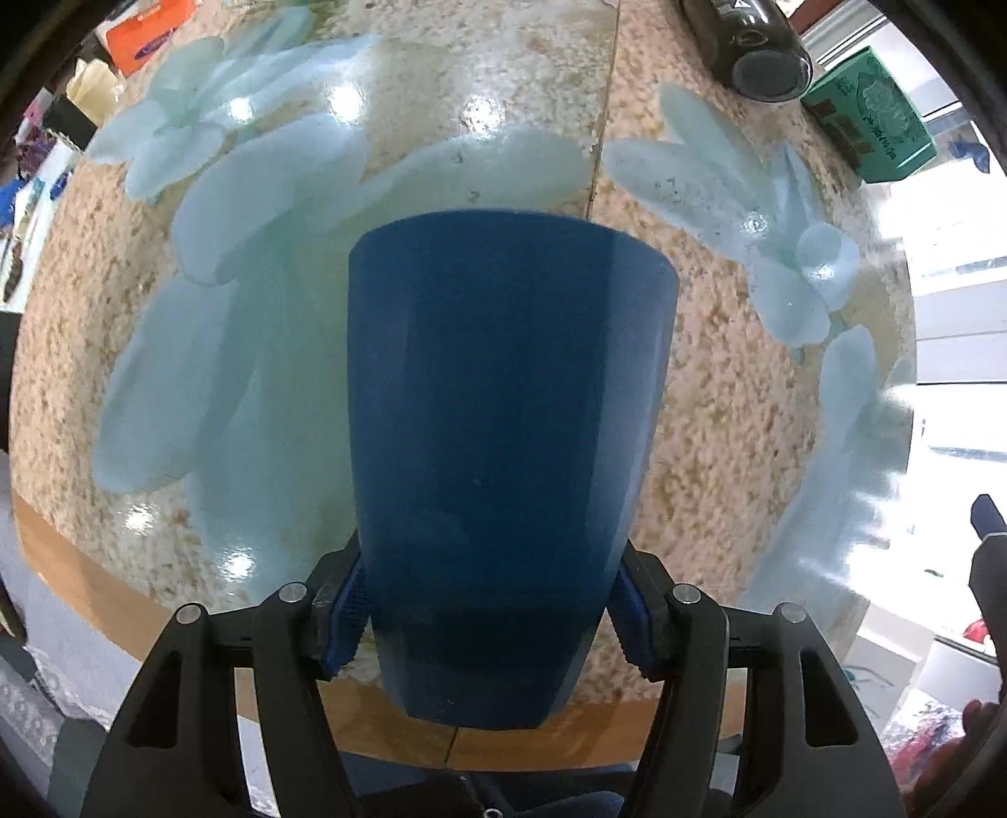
Q1. Could you tell me the width of the dark blue cup? Round it. Say it as you would aloud.
A1. Six centimetres

Q2. distance camera the dark blue cup
Round it. Say it as you would aloud.
A2. Six centimetres

